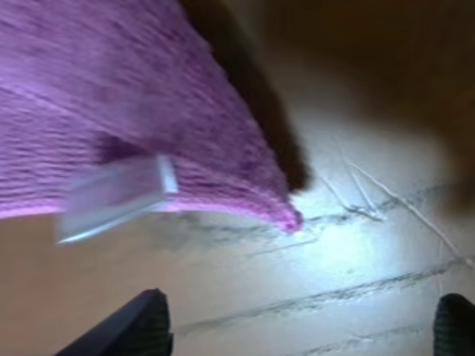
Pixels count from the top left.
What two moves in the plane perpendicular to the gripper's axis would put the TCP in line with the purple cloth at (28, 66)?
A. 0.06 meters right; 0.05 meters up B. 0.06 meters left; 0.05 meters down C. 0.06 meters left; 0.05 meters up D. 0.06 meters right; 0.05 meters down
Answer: C.
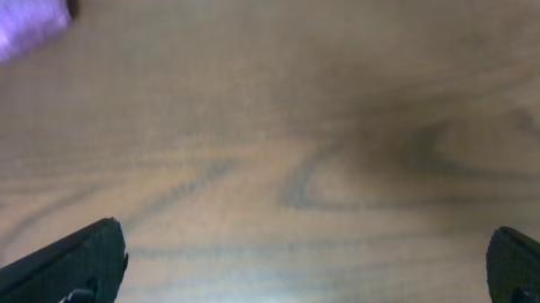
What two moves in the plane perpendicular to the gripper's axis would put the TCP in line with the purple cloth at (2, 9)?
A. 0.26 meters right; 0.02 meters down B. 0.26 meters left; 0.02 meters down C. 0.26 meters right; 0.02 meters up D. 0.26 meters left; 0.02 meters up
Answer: D.
